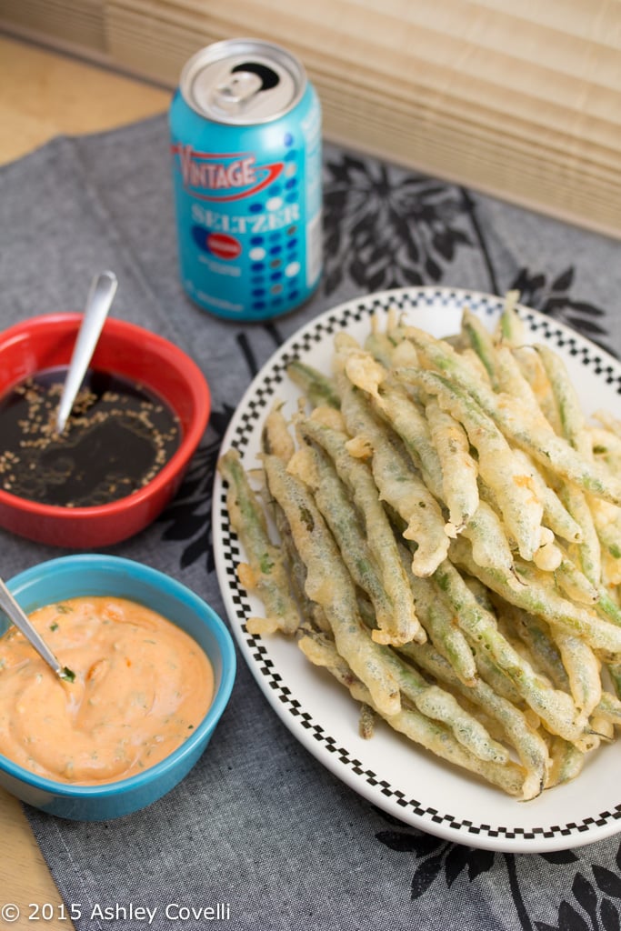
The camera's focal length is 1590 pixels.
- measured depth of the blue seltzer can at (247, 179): 66.3cm
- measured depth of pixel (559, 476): 59.5cm
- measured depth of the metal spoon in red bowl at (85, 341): 67.4cm
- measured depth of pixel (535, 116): 78.3cm
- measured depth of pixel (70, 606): 60.6cm
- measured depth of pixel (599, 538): 59.5cm
